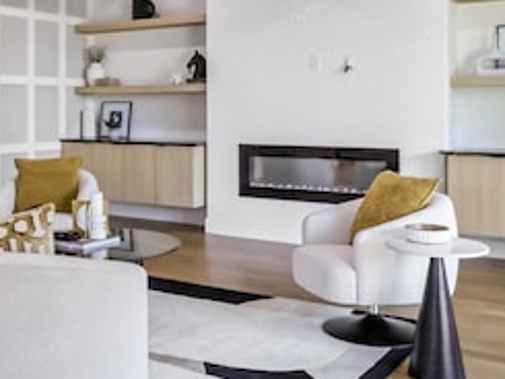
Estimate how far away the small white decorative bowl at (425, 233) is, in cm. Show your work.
Edge pixels: (404, 232), (452, 235)
Physical size ≈ 21.5 cm
Size in the image = √((452 - 404)² + (235 - 232)²) = 48 px
Focal length ≈ 700 px
Depth = focal length · physical size / size in the image = 700 · 21.5 / 48 = 313.5 cm
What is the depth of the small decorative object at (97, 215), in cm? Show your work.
Edge pixels: (98, 190), (100, 239)
Physical size ≈ 26.2 cm
Size in the image = √((100 - 98)² + (239 - 190)²) = 49 px
Depth = focal length · physical size / size in the image = 700 · 26.2 / 49 = 374.3 cm
